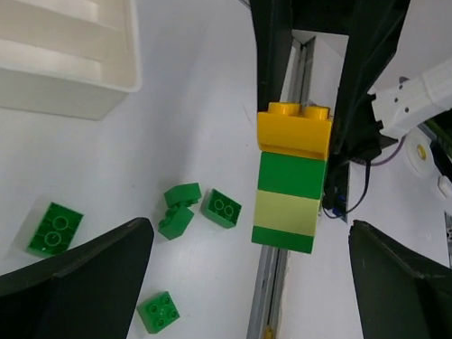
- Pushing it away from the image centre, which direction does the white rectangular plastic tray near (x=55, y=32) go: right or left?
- Left
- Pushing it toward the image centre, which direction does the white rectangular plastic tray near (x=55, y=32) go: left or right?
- Right
